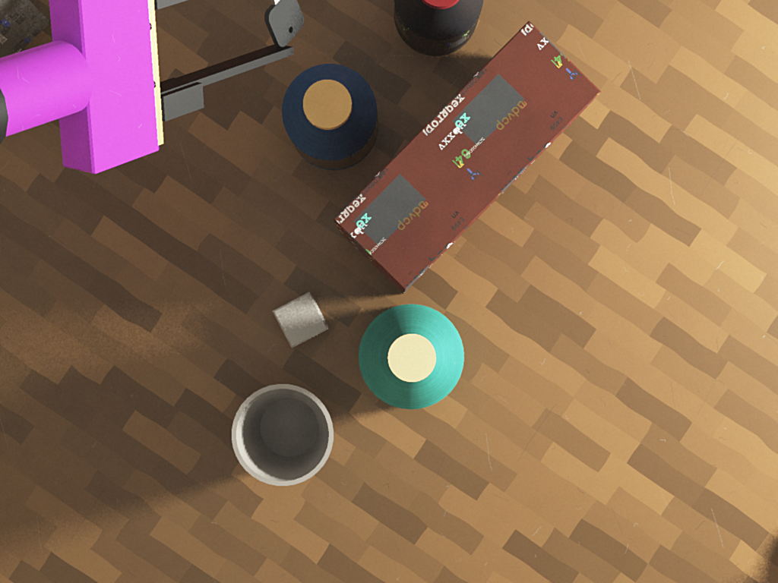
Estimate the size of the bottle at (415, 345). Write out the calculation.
True size ≈ 6.7 cm
Opposite edges: (387, 403), (434, 309)
Size in the image = √((434 − 387)² + (403 − 309)²) = 105 px
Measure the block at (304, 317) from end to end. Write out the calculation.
True size ≈ 2.9 cm
Opposite edges: (282, 329), (319, 310)
Size in the image = √((319 − 282)² + (329 − 310)²) = 42 px
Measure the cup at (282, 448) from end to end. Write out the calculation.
True size ≈ 6.5 cm
Opposite edges: (282, 384), (282, 485)
Size in the image = 485 − 384 = 101 px
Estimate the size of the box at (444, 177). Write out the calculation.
True size ≈ 16.8 cm
Opposite edges: (367, 257), (564, 56)
Size in the image = √((564 − 367)² + (257 − 56)²) = 281 px
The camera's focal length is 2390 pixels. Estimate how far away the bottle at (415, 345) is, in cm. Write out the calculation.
Distance = focal length × true size ÷ size in the image = 2390 × 6.7 ÷ 105 = 152.5 cm
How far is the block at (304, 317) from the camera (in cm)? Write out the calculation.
Distance = focal length × true size ÷ size in the image = 2390 × 2.9 ÷ 42 = 165.0 cm
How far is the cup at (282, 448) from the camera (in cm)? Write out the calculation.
Distance = focal length × true size ÷ size in the image = 2390 × 6.5 ÷ 101 = 153.8 cm
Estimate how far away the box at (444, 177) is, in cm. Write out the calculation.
Distance = focal length × true size ÷ size in the image = 2390 × 16.8 ÷ 281 = 142.9 cm
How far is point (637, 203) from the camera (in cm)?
164.7
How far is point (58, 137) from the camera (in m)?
1.647
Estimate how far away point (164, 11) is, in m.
1.648
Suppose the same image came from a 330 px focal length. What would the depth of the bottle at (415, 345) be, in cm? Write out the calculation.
Distance = focal length × true size ÷ size in the image = 330 × 6.7 ÷ 105 = 21.1 cm
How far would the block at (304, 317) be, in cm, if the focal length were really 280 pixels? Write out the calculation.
Distance = focal length × true size ÷ size in the image = 280 × 2.9 ÷ 42 = 19.3 cm
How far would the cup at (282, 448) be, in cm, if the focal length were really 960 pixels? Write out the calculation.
Distance = focal length × true size ÷ size in the image = 960 × 6.5 ÷ 101 = 61.8 cm
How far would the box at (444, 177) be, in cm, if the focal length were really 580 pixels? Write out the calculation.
Distance = focal length × true size ÷ size in the image = 580 × 16.8 ÷ 281 = 34.7 cm
